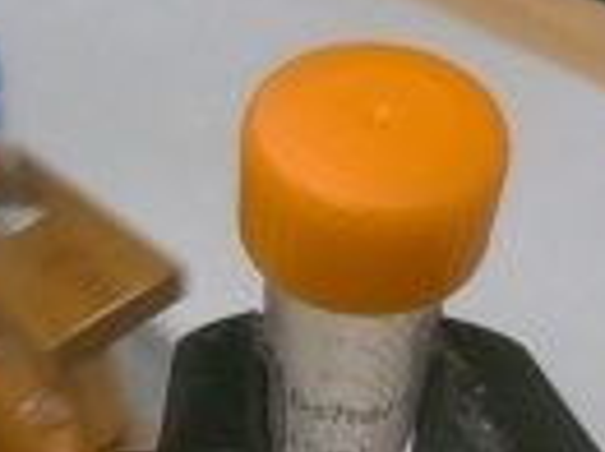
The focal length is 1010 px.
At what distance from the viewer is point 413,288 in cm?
6.8

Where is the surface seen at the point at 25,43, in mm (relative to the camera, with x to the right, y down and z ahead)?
(-124, -80, 453)

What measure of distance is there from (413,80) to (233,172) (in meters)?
0.317

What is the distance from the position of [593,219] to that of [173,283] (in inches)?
7.99

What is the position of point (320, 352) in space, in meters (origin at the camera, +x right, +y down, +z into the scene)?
(0.001, 0.010, 0.075)

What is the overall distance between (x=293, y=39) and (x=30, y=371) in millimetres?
229

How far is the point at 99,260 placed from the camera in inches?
8.44

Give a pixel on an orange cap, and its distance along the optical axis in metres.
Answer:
(371, 182), 0.063 metres

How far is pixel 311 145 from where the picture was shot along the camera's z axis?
64 millimetres

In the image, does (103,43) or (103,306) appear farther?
(103,43)

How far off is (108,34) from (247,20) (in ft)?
0.207

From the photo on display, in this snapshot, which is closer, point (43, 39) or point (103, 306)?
point (103, 306)

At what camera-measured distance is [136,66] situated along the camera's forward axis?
43.9 centimetres

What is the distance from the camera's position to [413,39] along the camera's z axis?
1.514 ft

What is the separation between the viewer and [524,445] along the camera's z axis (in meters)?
0.074

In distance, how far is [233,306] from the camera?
0.327m

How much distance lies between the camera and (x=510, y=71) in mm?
443
